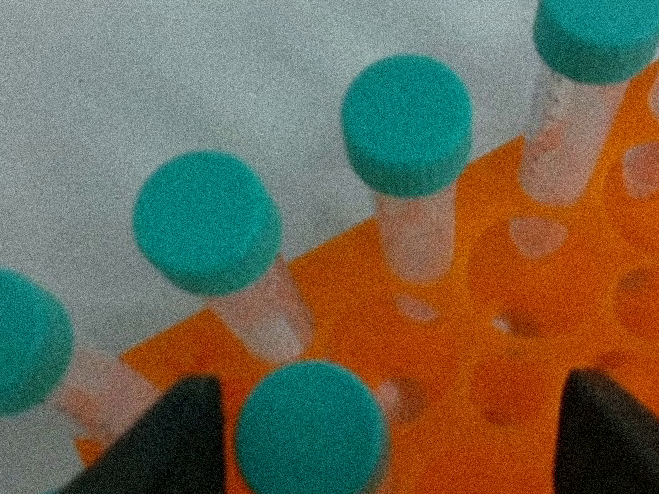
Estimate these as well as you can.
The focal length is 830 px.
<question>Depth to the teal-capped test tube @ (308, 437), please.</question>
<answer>10.6 centimeters</answer>
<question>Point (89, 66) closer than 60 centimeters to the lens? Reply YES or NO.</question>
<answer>YES</answer>
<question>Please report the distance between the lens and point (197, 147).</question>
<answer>26.5 centimeters</answer>
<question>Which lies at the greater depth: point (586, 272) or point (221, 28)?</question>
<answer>Point (221, 28)</answer>
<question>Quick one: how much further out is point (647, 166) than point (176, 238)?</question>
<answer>7.8 centimeters</answer>
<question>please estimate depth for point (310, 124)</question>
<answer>26.4 centimeters</answer>
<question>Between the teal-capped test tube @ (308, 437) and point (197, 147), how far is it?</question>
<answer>17.3 centimeters</answer>
